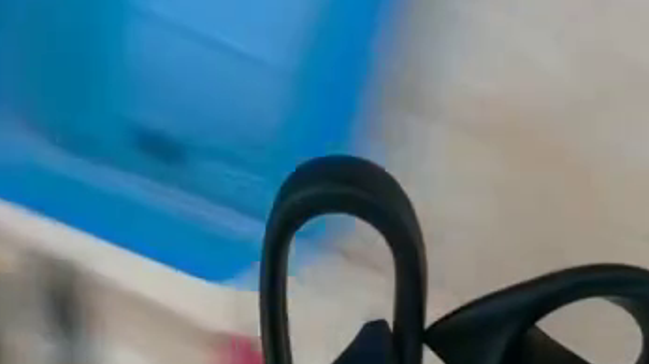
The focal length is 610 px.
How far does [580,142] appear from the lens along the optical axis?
16.3 cm

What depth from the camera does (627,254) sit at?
15.9cm

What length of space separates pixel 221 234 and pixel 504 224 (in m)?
0.097

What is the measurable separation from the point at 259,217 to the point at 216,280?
0.097 ft

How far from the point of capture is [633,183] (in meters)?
0.158

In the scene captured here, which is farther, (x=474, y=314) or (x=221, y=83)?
(x=221, y=83)

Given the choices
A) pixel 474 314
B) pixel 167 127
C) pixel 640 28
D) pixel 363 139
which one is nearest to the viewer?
pixel 474 314

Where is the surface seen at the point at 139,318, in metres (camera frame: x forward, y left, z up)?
(0.235, 0.070, -0.052)

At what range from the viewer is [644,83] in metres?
0.156

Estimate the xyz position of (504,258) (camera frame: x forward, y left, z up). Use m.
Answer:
(0.173, -0.053, -0.023)

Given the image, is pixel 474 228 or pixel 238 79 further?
pixel 238 79

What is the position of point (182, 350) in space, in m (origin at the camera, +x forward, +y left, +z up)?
(0.227, 0.052, -0.063)

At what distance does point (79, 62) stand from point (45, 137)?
0.033m

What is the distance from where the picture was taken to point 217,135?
0.212 meters

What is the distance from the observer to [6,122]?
0.254 meters

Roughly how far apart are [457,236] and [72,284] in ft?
0.522

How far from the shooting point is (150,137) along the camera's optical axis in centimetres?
22.4

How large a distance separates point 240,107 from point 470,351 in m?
0.139

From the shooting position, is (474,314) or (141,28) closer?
(474,314)

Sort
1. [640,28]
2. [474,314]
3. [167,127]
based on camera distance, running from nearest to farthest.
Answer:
[474,314]
[640,28]
[167,127]

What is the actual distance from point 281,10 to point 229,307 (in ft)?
0.334

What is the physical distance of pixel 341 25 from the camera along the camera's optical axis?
0.620 feet

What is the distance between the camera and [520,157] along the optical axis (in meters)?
0.170
